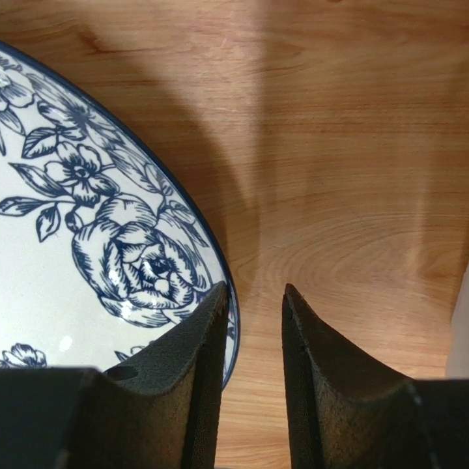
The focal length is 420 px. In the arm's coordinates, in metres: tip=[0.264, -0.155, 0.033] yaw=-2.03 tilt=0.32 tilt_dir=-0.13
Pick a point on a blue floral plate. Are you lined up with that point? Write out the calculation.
Blue floral plate: pixel (30, 256)
Spot straight below the gripper: (262, 250)
Gap right in the picture ≈ -0.091 m
Gap up in the picture ≈ 0.001 m
Picture right, in the arm's axes = (cos(yaw), sin(yaw)) = (cos(-2.03), sin(-2.03)) = (-0.443, -0.896)
Picture up, in the arm's axes = (-sin(yaw), cos(yaw)) = (0.896, -0.443)
Move = gap right * picture right + gap up * picture up = -0.091 * (-0.443, -0.896) + 0.001 * (0.896, -0.443) = (0.041, 0.081) m
Goal = tip + move = (0.264, -0.155) + (0.041, 0.081) = (0.305, -0.074) m
Length of the move = sqrt(0.041^2 + 0.081^2) = 0.091 m
Lined up (within 0.02 m)? 0.091 >= 0.02, so no
